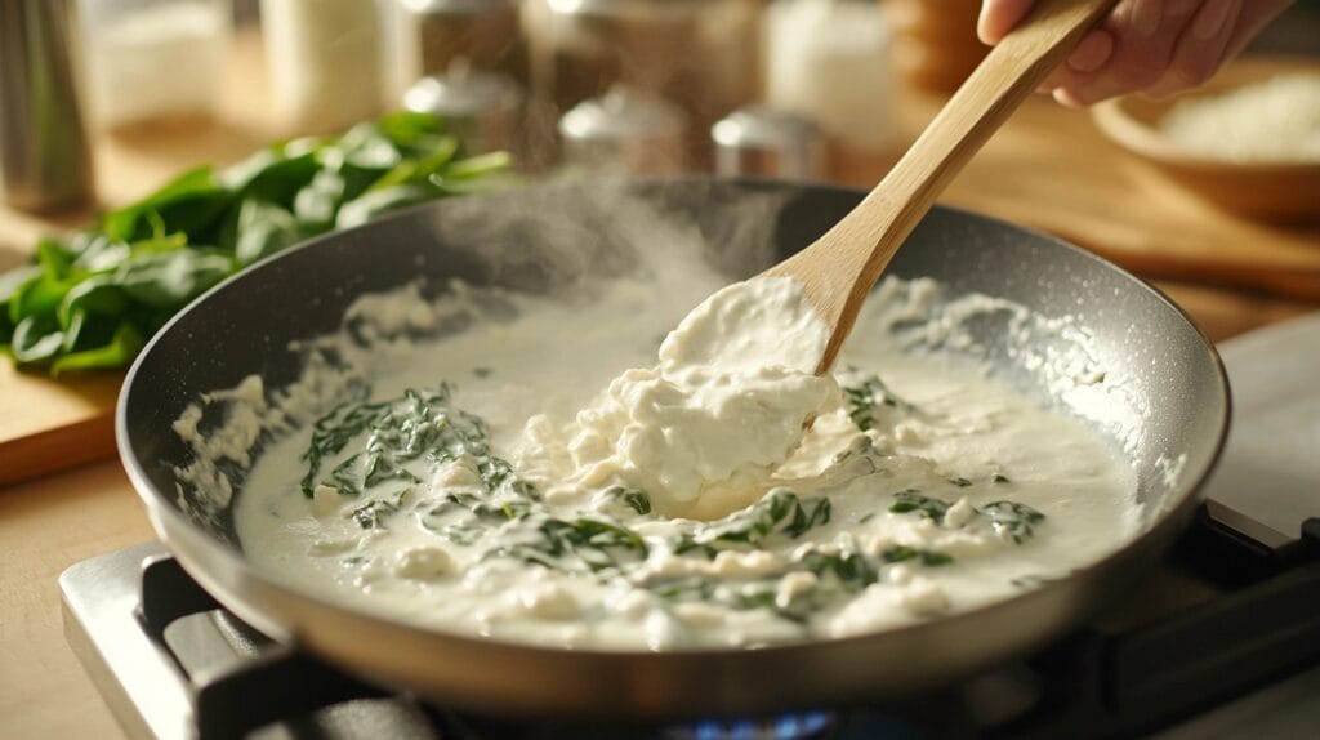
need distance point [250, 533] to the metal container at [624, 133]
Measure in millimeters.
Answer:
337 mm
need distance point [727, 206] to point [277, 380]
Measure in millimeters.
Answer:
148 mm
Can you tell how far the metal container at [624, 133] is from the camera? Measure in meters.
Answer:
0.858 m
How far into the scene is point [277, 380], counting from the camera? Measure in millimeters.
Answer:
624 mm
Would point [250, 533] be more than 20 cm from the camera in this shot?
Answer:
yep
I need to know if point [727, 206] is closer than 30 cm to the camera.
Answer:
nope
